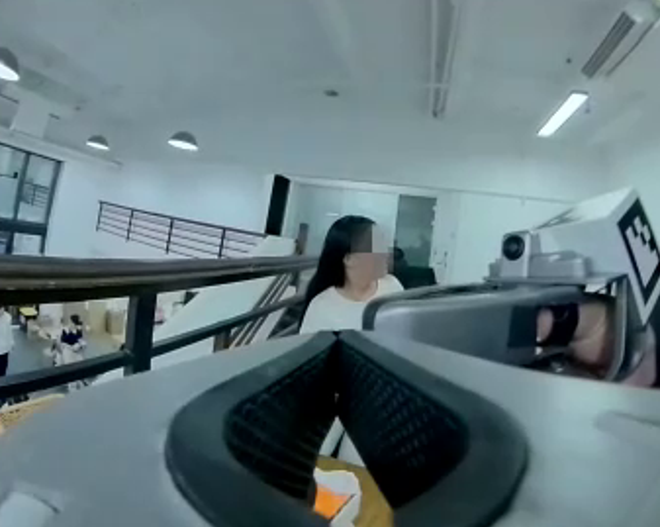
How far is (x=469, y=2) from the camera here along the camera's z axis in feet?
6.179

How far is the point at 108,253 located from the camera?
6.919m

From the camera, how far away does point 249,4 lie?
8.395ft

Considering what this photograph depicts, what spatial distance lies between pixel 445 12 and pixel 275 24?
212.0 centimetres

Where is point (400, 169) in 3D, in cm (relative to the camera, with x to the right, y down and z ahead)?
(124.3, -161.9, 488.0)

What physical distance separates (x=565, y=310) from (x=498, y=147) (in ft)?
17.657

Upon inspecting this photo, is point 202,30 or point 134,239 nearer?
point 202,30

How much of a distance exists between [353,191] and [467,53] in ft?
13.996

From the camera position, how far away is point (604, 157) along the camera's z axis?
3.727m

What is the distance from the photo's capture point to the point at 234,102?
532.5 centimetres

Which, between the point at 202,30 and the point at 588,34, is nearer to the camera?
the point at 588,34

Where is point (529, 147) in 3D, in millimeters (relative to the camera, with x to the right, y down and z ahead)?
(3453, -1829, 4170)

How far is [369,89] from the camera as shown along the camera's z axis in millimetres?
4350

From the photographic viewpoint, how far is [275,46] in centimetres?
337.6

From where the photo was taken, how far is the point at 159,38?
10.664 ft

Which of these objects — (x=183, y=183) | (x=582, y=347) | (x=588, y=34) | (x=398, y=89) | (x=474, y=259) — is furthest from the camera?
(x=183, y=183)

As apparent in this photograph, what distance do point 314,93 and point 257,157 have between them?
5.717 ft

